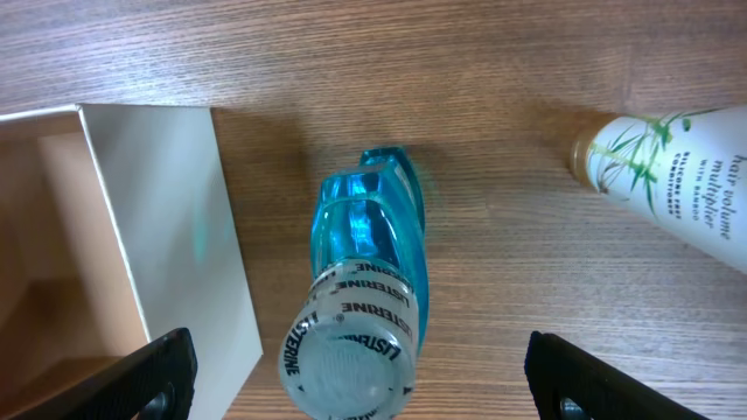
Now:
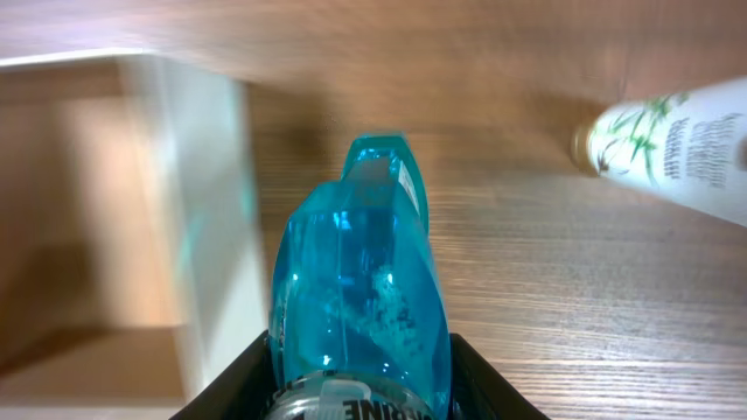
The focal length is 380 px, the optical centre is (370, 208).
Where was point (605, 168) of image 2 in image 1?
[604, 191]
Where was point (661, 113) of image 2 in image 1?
[662, 141]
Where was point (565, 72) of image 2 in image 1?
[562, 80]
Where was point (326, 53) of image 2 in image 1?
[301, 72]
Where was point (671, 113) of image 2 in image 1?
[673, 142]
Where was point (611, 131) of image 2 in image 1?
[609, 152]
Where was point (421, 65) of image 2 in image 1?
[404, 80]
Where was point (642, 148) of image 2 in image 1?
[642, 178]
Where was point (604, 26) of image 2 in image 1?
[604, 26]
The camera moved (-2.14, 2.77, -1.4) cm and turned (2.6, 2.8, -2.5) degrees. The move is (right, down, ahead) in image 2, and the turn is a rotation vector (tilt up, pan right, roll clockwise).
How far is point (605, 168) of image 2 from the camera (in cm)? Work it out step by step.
Same point in image 1: (604, 191)
Lens distortion: small
Corrected for the turn = (604, 191) rotated by (-2.6, -2.8, 2.5) degrees = (579, 218)
Parallax in y = 218 - 168 = 50 px
Pixels from centre = 218 - 208 = 10 px
Depth = (focal length * move down - pixels from centre * move ahead) / parallax = (380 * 2.77 - 10 * (-1.4)) / 50 = (1052.6 - (-14)) / 50 = 1066.6 / 50 = 21.3 cm
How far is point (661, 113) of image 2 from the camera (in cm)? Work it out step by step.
Same point in image 1: (662, 141)
Lens distortion: small
Corrected for the turn = (662, 141) rotated by (-2.6, -2.8, 2.5) degrees = (634, 173)
Parallax in y = 173 - 113 = 60 px
Pixels from centre = 173 - 208 = -35 px
Depth = (focal length * move down - pixels from centre * move ahead) / parallax = (380 * 2.77 - (-35) * (-1.4)) / 60 = (1052.6 - 49) / 60 = 1003.6 / 60 = 16.7 cm
